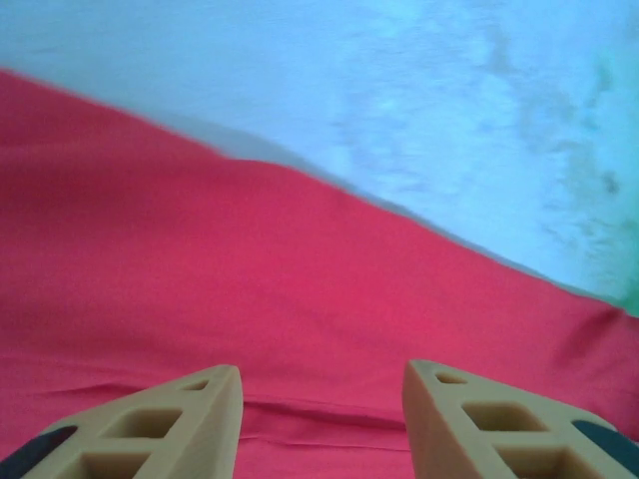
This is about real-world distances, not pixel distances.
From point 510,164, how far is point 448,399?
0.745 feet

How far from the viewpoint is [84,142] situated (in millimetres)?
125

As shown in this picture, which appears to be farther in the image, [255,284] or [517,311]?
[517,311]

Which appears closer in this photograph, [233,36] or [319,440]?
[233,36]

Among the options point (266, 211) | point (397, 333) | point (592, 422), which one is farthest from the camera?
point (397, 333)

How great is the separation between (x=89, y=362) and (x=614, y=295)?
45.2 centimetres

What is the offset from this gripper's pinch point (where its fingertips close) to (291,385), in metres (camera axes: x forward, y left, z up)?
(0.091, 0.012, -0.037)

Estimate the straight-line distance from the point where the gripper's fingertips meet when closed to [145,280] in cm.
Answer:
8.0

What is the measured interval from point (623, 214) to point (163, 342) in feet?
1.367

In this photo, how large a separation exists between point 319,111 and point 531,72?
0.171m

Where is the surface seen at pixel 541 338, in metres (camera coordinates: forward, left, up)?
(0.310, -0.182, -0.082)

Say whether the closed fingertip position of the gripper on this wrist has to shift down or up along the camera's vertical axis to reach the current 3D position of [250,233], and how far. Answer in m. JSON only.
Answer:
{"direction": "up", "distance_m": 0.036}

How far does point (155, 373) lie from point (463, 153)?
198 millimetres

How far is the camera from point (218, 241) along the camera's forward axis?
153 mm

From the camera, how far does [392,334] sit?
216 millimetres

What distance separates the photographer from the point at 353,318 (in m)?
0.197

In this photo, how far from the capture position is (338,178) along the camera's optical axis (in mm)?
184

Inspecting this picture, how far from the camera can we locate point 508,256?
271mm

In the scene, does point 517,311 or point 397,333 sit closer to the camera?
point 397,333

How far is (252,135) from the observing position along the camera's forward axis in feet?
0.517

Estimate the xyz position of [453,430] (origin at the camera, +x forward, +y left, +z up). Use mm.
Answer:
(61, -22, -31)

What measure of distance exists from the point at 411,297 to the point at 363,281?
0.039m

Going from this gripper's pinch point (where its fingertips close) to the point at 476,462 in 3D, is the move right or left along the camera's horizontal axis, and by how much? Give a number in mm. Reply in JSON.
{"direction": "right", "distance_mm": 22}

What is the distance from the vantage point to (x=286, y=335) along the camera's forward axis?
0.579ft

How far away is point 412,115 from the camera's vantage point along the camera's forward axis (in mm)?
203

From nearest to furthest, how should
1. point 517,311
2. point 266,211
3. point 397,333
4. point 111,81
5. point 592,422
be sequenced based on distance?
point 592,422 < point 111,81 < point 266,211 < point 397,333 < point 517,311

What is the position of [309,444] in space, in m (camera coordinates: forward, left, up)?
(0.198, 0.003, -0.106)
